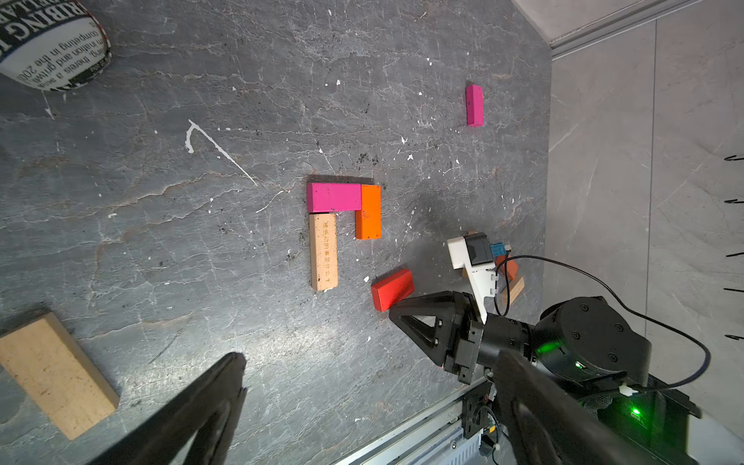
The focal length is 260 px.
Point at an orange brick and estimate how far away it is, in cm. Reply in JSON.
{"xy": [370, 214], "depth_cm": 30.7}
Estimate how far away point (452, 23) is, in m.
0.415
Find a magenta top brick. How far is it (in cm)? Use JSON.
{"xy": [329, 197], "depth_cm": 27.3}
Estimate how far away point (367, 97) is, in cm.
31.8
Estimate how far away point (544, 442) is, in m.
0.079
